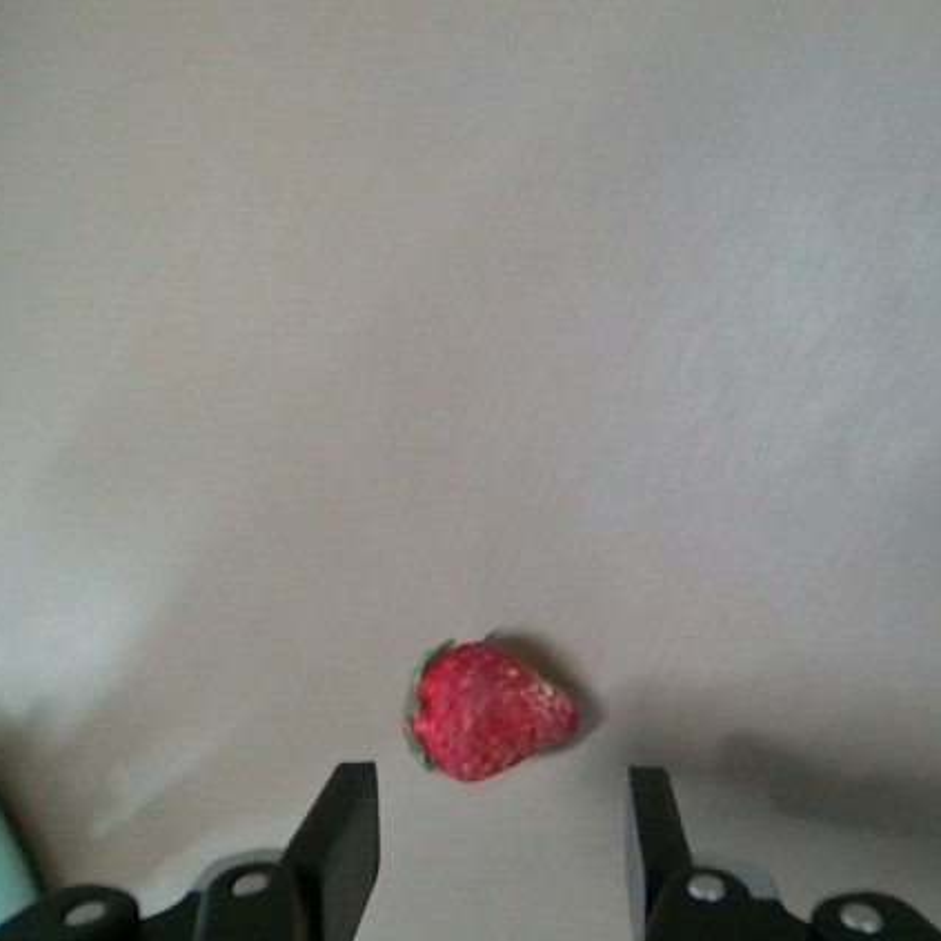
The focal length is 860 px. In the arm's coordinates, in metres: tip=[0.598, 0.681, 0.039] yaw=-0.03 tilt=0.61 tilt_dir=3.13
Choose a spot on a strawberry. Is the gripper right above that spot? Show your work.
Strawberry: pixel (479, 712)
Spot straight below the gripper: (619, 739)
Offset right in the picture ≈ -0.020 m
Offset up in the picture ≈ 0.009 m
Picture right, in the arm's axes = (cos(yaw), sin(yaw)) = (cos(-0.03), sin(-0.03)) = (1.000, -0.030)
Picture up, in the arm's axes = (-sin(yaw), cos(yaw)) = (0.030, 1.000)
Move = offset right · picture right + offset up · picture up = -0.020 · (1.000, -0.030) + 0.009 · (0.030, 1.000) = (-0.020, 0.010) m
Target = tip + move = (0.598, 0.681) + (-0.020, 0.010) = (0.578, 0.691) m
Distance to move = √((-0.020)² + 0.010²) = 0.022 m
Lined up (within 0.02 m)? 0.022 ≥ 0.02, so no
